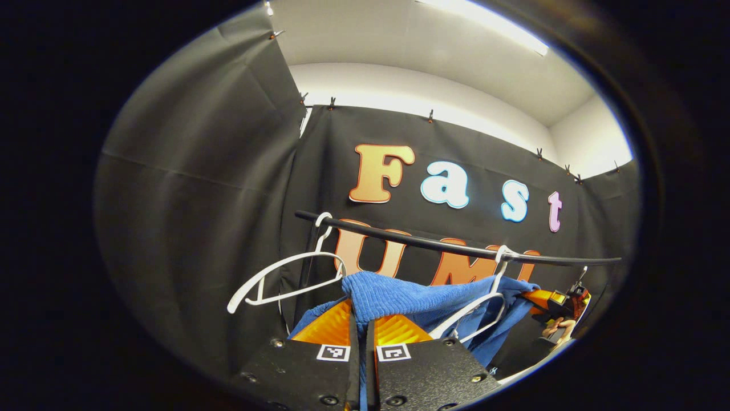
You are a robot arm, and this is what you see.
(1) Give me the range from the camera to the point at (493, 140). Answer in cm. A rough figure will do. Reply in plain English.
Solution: I'd say 76cm.
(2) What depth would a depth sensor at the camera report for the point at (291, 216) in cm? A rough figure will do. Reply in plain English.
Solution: I'd estimate 80cm.
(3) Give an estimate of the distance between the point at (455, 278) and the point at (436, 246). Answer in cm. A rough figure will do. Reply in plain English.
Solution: Around 55cm.
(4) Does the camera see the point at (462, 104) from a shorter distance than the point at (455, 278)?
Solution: No.
